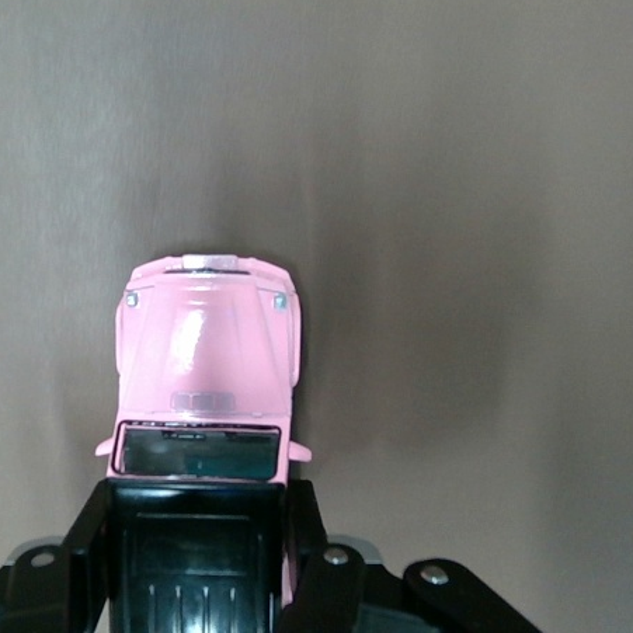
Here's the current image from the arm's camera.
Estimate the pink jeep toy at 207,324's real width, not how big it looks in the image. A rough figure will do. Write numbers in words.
Forty-eight millimetres

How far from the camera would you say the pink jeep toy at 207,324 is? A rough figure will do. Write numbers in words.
One hundred forty millimetres

